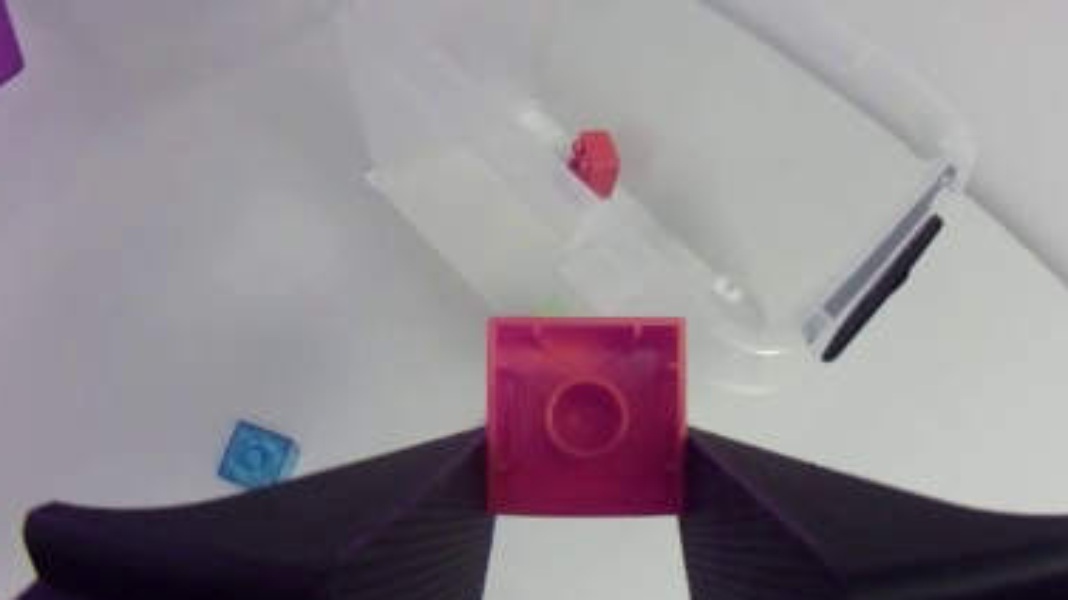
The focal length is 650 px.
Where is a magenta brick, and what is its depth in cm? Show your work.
Location: (590, 411)
Endpoints: (488, 416), (684, 416)
Apparent span = 684 − 488 = 196 px
True span ≈ 3.2 cm
Distance from the camera = focal length × true span / apparent span = 650 × 3.2 / 196 = 10.6 cm
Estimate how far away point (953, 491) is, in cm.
34.5
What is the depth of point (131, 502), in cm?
25.7
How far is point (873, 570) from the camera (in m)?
0.041
